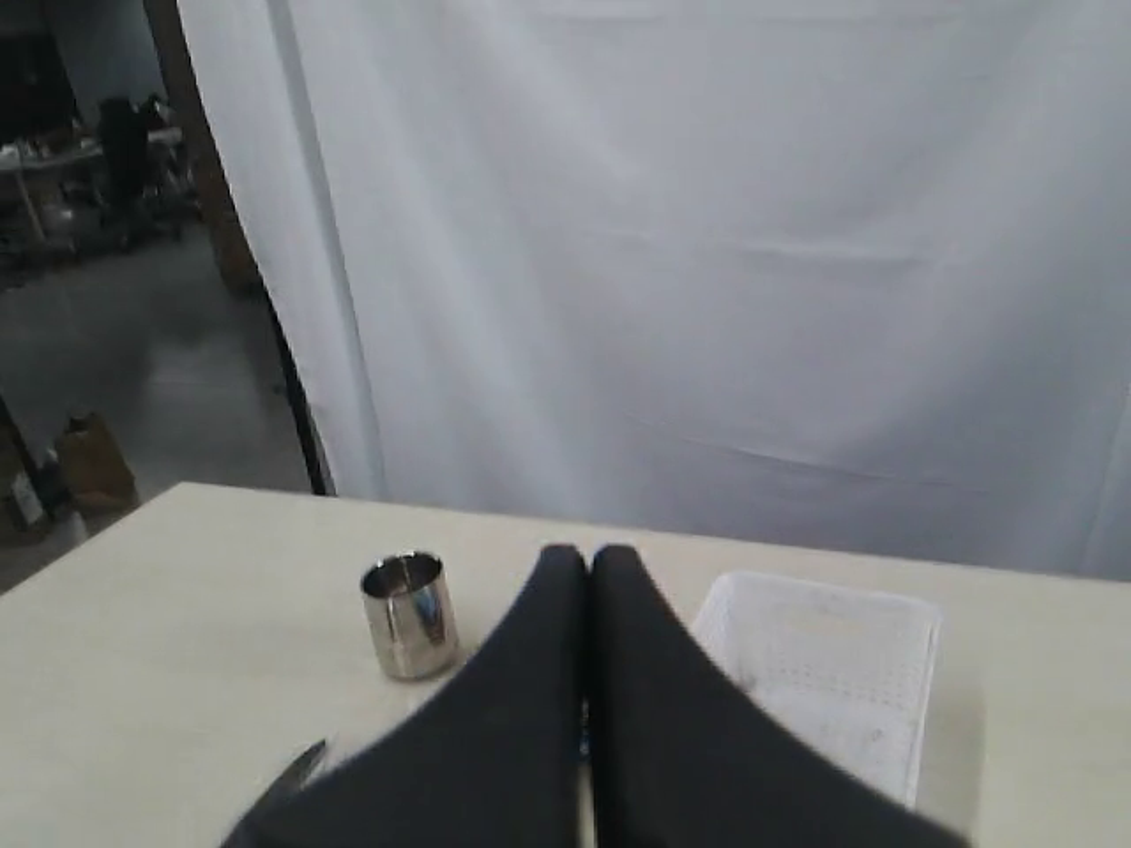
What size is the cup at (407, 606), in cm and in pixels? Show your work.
Actual size ≈ 9.8 cm
Edges: (396, 554), (423, 677)
Size in pixels = √((423 − 396)² + (677 − 554)²) = 126 px
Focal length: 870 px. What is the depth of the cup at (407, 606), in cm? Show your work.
Depth = focal length × actual size / size in pixels = 870 × 9.8 / 126 = 67.7 cm
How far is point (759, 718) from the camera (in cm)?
7.5
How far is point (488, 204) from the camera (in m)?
1.13
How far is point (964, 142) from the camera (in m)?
0.94
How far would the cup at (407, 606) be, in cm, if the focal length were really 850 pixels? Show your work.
Depth = focal length × actual size / size in pixels = 850 × 9.8 / 126 = 66.1 cm
